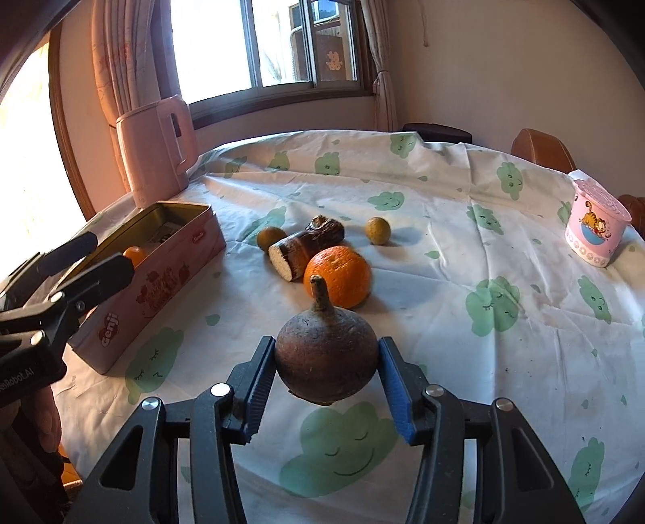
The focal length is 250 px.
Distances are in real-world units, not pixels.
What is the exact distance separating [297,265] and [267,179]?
253 mm

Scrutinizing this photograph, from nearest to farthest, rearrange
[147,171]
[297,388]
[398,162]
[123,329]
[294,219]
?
[297,388], [123,329], [294,219], [398,162], [147,171]

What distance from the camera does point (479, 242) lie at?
211 mm

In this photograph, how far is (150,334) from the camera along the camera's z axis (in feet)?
0.548

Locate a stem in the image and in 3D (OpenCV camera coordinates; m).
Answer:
(321,296), at (-0.002, 0.008, 0.105)

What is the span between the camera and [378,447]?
0.338 feet

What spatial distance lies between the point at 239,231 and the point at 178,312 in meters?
0.121

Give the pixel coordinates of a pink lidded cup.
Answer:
(596, 225)

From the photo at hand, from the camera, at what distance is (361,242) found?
9.07 inches

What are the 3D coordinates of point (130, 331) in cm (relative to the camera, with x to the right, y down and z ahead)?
(-17.0, 4.7, 16.3)

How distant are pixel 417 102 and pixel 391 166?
2273mm

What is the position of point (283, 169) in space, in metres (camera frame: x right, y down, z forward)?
(-0.073, -0.186, 0.394)

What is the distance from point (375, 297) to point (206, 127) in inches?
51.37

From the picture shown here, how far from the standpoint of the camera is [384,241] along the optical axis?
221 mm

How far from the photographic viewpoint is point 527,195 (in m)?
0.255

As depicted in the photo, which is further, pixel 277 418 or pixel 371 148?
pixel 371 148

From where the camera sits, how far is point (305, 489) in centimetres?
8.8

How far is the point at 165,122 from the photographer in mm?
336
